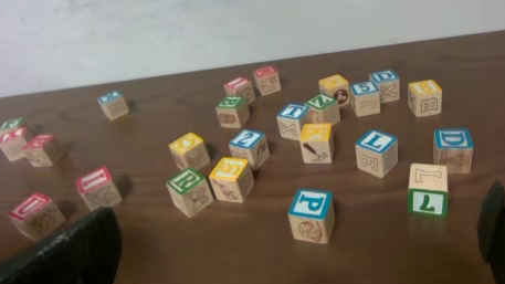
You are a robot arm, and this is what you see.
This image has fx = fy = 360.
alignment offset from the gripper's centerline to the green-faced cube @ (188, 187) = Left: 0.101 m; down: 0.131 m.
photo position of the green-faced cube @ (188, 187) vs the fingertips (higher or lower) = Higher.
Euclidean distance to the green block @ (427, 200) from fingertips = 0.225 m.
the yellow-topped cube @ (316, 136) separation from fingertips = 0.271 m.
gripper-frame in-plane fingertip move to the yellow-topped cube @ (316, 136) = Right: 0.018 m; down: 0.106 m.
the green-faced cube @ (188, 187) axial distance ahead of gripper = 0.197 m.
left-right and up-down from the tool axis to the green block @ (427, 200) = Right: 0.104 m; down: 0.116 m.
